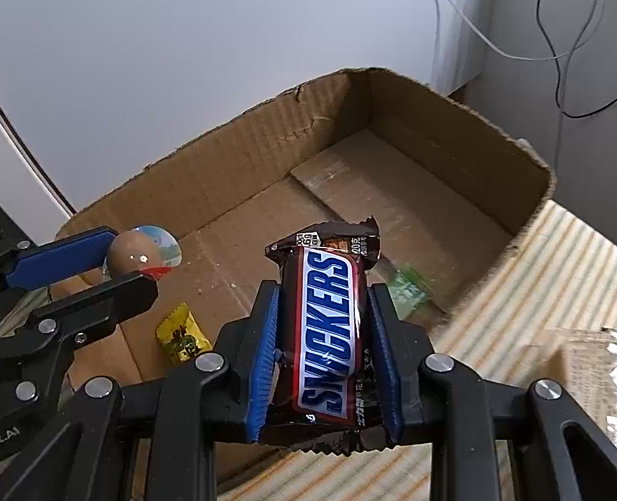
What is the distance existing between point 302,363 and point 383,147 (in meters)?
0.215

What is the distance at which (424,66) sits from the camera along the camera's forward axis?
0.428 meters

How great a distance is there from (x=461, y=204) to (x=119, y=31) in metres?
0.263

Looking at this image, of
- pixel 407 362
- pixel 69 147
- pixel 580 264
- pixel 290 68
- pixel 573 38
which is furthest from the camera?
pixel 573 38

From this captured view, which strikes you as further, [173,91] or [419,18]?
[419,18]

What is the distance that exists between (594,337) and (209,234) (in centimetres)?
24.7

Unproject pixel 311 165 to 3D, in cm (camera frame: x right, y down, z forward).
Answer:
(0.2, -6.4, 26.9)

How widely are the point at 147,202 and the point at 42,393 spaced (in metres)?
0.156

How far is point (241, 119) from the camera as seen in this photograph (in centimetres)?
22.6

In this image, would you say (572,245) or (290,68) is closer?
(572,245)

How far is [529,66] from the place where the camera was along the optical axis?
444mm

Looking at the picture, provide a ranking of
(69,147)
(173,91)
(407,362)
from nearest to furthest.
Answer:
(407,362) → (69,147) → (173,91)

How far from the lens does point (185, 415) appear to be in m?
0.066

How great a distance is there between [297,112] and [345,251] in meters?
0.154

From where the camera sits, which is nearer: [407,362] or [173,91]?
[407,362]

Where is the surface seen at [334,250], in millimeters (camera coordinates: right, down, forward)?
(9, 0, 124)

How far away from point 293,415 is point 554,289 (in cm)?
18.8

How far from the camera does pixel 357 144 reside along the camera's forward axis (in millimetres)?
278

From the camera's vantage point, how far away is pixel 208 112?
28.1 centimetres

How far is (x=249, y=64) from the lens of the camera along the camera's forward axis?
0.275 m

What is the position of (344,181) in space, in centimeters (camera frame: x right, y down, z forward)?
(2.6, -4.9, 25.7)

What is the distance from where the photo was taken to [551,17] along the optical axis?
355mm

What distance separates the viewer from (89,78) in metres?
0.197
